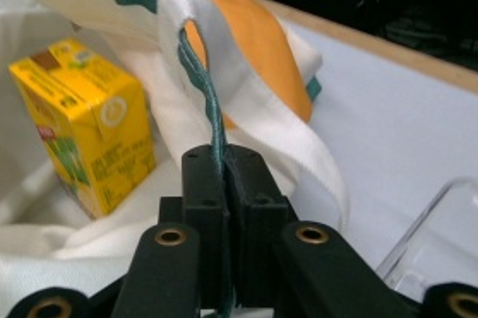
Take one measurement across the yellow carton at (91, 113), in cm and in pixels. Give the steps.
Real size: about 9.2 cm
Endpoints: (58, 43), (129, 193)
Apparent size = sqrt((129 - 58)^2 + (193 - 43)^2) = 166 px
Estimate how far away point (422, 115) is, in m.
0.304
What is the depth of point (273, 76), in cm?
22.3
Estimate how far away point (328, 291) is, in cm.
5.5
